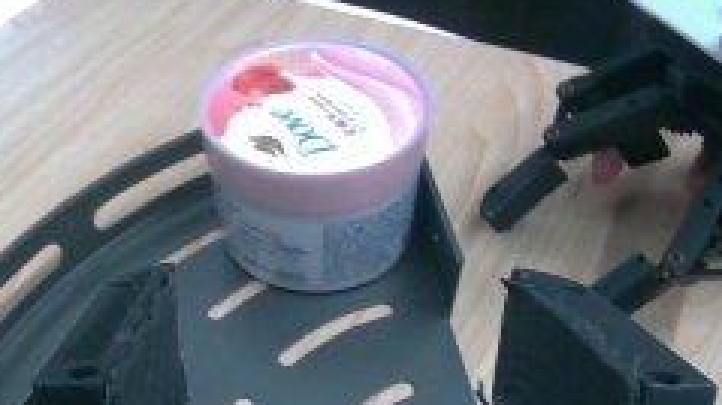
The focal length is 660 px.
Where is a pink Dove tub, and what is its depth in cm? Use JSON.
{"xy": [315, 107], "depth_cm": 26.9}
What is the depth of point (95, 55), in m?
0.438
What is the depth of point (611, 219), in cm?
32.3
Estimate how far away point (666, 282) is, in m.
0.251
